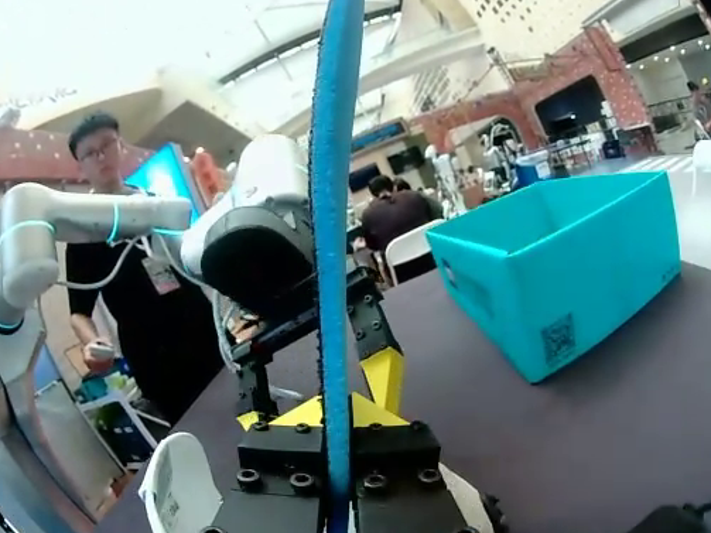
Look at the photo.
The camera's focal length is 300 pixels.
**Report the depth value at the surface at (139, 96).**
3824 millimetres

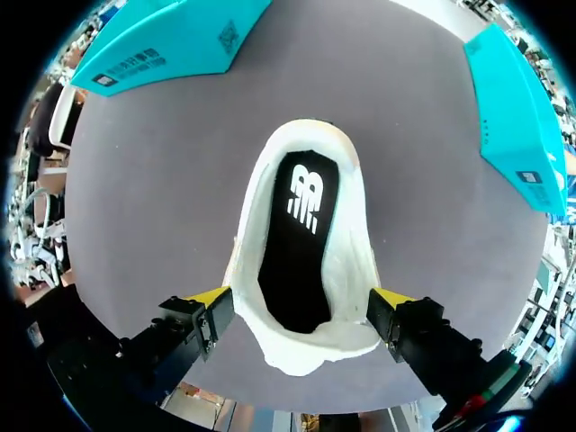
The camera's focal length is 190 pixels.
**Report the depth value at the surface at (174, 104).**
190 millimetres

